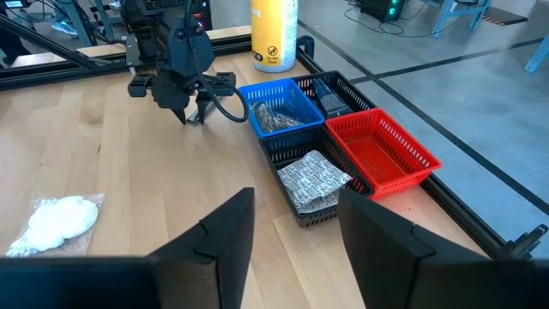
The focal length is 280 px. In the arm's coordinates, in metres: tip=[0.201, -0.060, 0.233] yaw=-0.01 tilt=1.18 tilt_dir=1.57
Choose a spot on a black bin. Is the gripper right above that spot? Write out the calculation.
Black bin: at (310, 185)
Going straight down, the gripper lands: below the picture
Error right in the picture ≈ 0.042 m
Error up in the picture ≈ 0.194 m
Picture right, in the arm's axes = (cos(yaw), sin(yaw)) = (cos(-0.01), sin(-0.01)) = (1.000, -0.010)
Picture up, in the arm's axes = (-sin(yaw), cos(yaw)) = (0.010, 1.000)
Move = error right × picture right + error up × picture up = 0.042 × (1.000, -0.010) + 0.194 × (0.010, 1.000) = (0.044, 0.194) m
Target = tip + move = (0.201, -0.060) + (0.044, 0.194) = (0.245, 0.134) m
Distance to move = √(0.044² + 0.194²) = 0.199 m
Lined up (within 0.02 m)? 0.199 ≥ 0.02, so no
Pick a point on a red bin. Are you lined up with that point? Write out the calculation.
Red bin: at (383, 150)
Going straight down, the gripper lands: below the picture
Error right in the picture ≈ 0.180 m
Error up in the picture ≈ 0.292 m
Picture right, in the arm's axes = (cos(yaw), sin(yaw)) = (cos(-0.01), sin(-0.01)) = (1.000, -0.010)
Picture up, in the arm's axes = (-sin(yaw), cos(yaw)) = (0.010, 1.000)
Move = error right × picture right + error up × picture up = 0.180 × (1.000, -0.010) + 0.292 × (0.010, 1.000) = (0.183, 0.290) m
Target = tip + move = (0.201, -0.060) + (0.183, 0.290) = (0.384, 0.230) m
Distance to move = √(0.183² + 0.290²) = 0.343 m
Lined up (within 0.02 m)? 0.343 ≥ 0.02, so no
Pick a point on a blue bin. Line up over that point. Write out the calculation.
Blue bin: at (279, 113)
Going straight down, the gripper lands: below the picture
Error right in the picture ≈ -0.001 m
Error up in the picture ≈ 0.386 m
Picture right, in the arm's axes = (cos(yaw), sin(yaw)) = (cos(-0.01), sin(-0.01)) = (1.000, -0.010)
Picture up, in the arm's axes = (-sin(yaw), cos(yaw)) = (0.010, 1.000)
Move = error right × picture right + error up × picture up = -0.001 × (1.000, -0.010) + 0.386 × (0.010, 1.000) = (0.003, 0.386) m
Target = tip + move = (0.201, -0.060) + (0.003, 0.386) = (0.204, 0.326) m
Distance to move = √(0.003² + 0.386²) = 0.386 m
Already lined up (within 0.02 m)? 0.386 ≥ 0.02, so no
